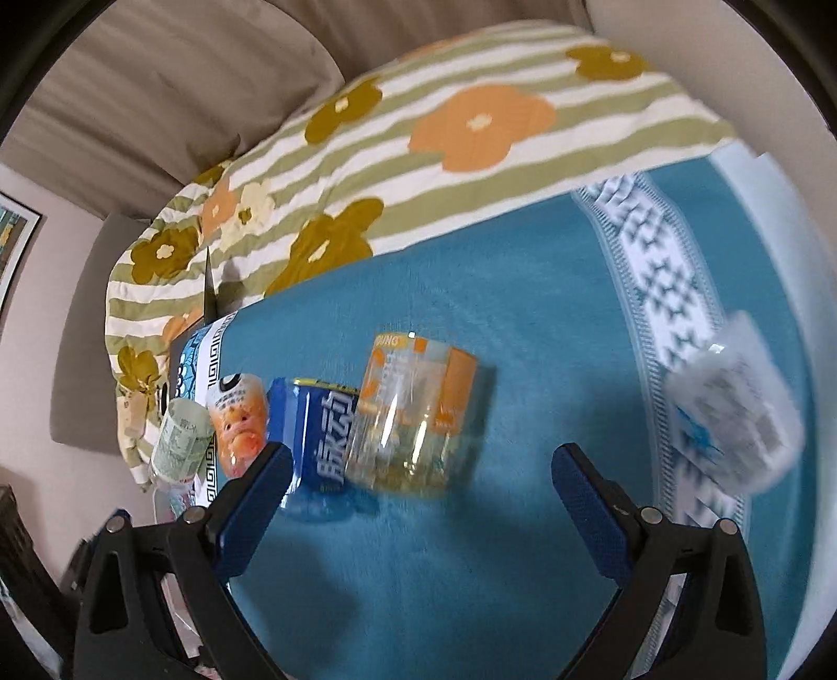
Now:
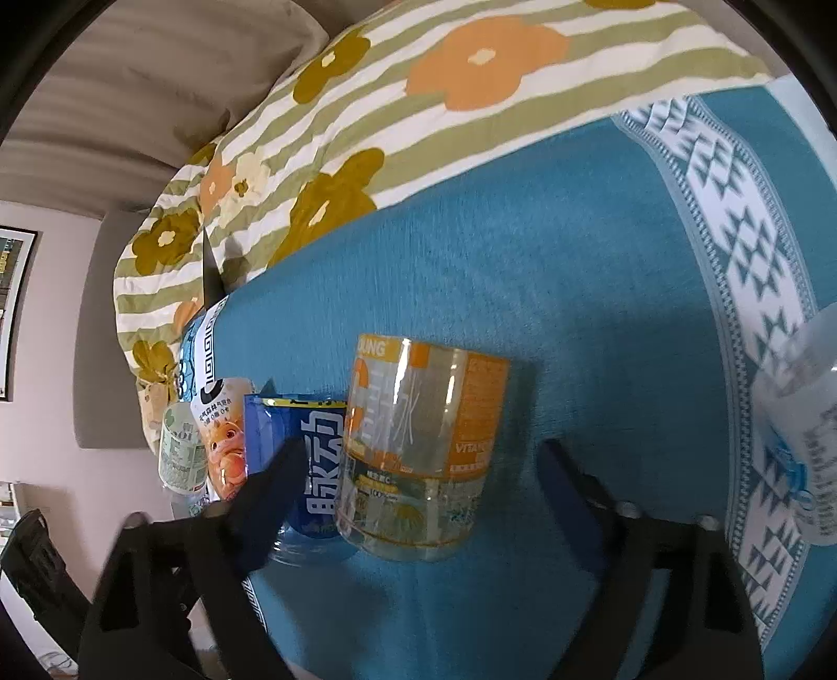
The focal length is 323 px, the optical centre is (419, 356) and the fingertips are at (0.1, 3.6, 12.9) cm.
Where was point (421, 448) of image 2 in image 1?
[418, 408]
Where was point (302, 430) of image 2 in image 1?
[322, 405]
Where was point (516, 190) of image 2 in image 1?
[491, 246]
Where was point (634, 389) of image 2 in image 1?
[568, 386]
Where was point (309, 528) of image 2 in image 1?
[316, 488]
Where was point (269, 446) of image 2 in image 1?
[291, 419]
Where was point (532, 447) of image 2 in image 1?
[492, 430]
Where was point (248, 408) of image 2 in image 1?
[274, 389]
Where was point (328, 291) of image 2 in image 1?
[338, 311]
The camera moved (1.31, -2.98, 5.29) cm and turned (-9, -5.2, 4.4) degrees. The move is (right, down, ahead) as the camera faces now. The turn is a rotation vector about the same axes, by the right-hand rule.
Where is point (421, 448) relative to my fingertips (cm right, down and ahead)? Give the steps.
Match in image 1: (418, 408)
Lens distortion: small
Corrected for the turn = (418, 408) rotated by (9, 5.2, -4.4) degrees = (449, 356)
Parallax in y = 356 - 448 = -92 px
Pixels from centre = 356 - 356 = 0 px
Depth = (focal length × move down - pixels from centre × move ahead) / parallax = (323 × (-2.98) - 0 × 5.29) / (-92) = (-962.54 - 0) / (-92) = -962.54 / (-92) = 10.5 cm
Right of the camera = (x - centre x) × depth / focal length = (421 - 419) × 10.5 / 323 = 0.1 cm
Down from the camera = (y - centre y) × depth / focal length = (448 - 356) × 10.5 / 323 = 3.0 cm
Offset = (right, down, depth) - fingertips = (0.1, 3.0, 10.5) - (0.1, 3.6, 12.9) = (0.0, -0.6, -2.4) cm
Between the fingers? maybe
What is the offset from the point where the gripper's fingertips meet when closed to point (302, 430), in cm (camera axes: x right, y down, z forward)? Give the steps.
Match in image 1: (322, 405)
Lens distortion: small
Corrected for the turn = (322, 405) rotated by (9, 5.2, -4.4) degrees = (356, 359)
Parallax in y = 359 - 430 = -71 px
Pixels from centre = 359 - 356 = 3 px
Depth = (focal length × move down - pixels from centre × move ahead) / parallax = (323 × (-2.98) - 3 × 5.29) / (-71) = (-962.54 - 15.87) / (-71) = -978.41 / (-71) = 13.8 cm
Right of the camera ≈ -5.4 cm
Down from the camera ≈ 3.4 cm
Offset = (right, down, depth) - fingertips = (-5.4, 3.4, 13.8) - (0.1, 3.6, 12.9) = (-5.5, -0.2, 0.9) cm
Between the fingers? no
